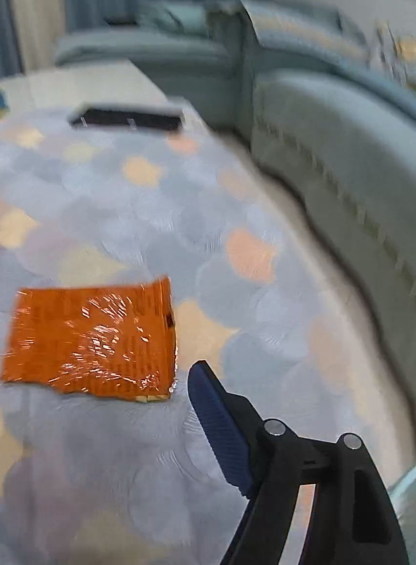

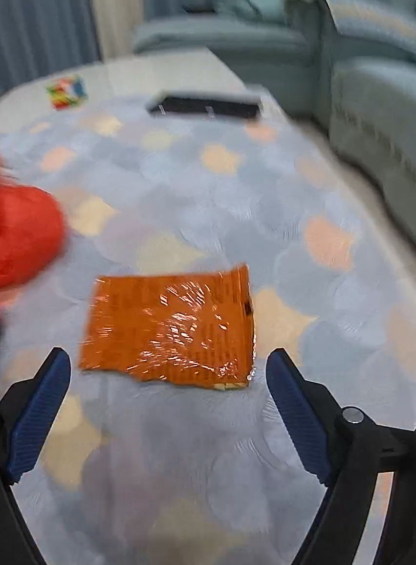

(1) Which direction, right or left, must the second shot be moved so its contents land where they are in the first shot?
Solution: left
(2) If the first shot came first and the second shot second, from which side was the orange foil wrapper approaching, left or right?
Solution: left
